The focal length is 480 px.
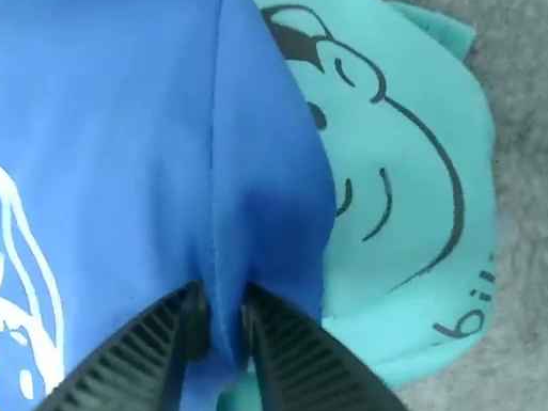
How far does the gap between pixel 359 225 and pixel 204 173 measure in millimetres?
52

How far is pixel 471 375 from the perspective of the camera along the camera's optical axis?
0.725 feet

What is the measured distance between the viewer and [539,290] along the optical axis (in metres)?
0.21

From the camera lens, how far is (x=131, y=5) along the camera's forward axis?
134 mm

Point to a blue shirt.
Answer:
[66,147]

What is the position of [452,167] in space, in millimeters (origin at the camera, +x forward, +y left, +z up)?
(150, -54, 12)

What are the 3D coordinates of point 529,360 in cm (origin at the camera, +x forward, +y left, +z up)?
(21.8, -11.2, -6.8)

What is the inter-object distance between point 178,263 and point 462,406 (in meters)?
0.16

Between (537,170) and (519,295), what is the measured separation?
5.4 centimetres

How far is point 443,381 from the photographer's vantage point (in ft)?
0.73

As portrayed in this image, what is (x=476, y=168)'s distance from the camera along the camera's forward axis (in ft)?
0.50

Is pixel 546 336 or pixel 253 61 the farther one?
pixel 546 336

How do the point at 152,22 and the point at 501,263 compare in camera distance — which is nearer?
the point at 152,22

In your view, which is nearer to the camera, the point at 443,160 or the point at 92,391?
the point at 92,391

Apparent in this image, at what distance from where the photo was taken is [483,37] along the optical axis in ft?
0.65

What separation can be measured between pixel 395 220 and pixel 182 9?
0.282ft

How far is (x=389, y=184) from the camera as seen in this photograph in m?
0.15

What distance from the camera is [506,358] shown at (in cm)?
21.8
